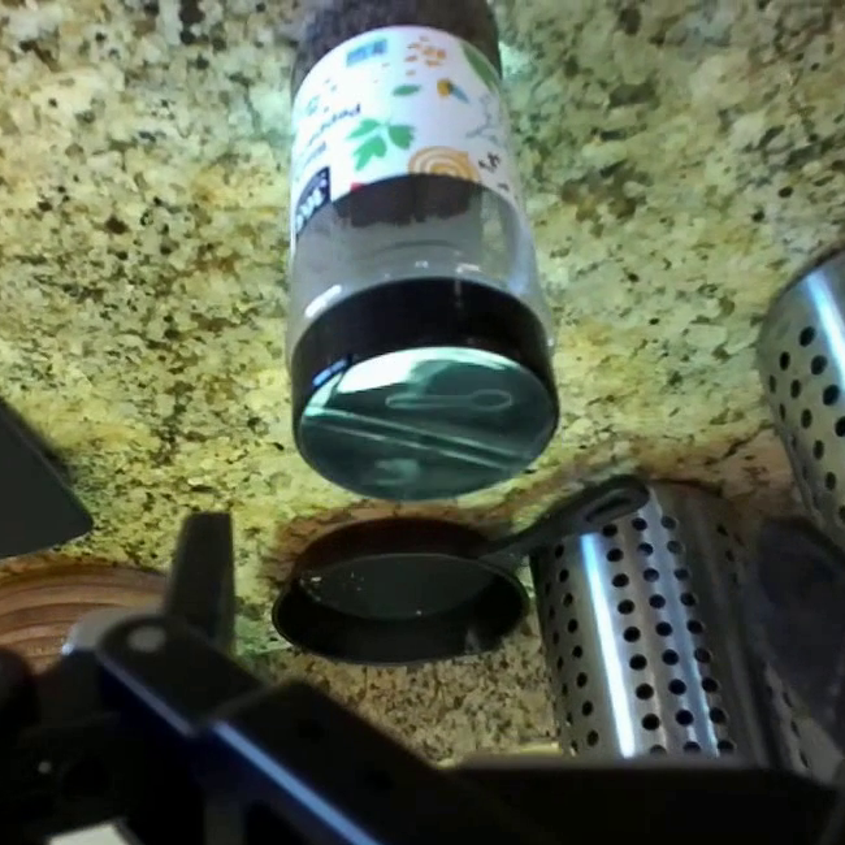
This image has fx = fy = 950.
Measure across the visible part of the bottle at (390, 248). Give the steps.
Physical size ~ 6.2 cm
Edge pixels: (290, 256), (531, 237)
Size in pixels = sqrt((531 - 290)**2 + (256 - 237)**2) = 242 px
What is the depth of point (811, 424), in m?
0.379
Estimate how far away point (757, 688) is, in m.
0.466
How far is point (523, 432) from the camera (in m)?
0.233
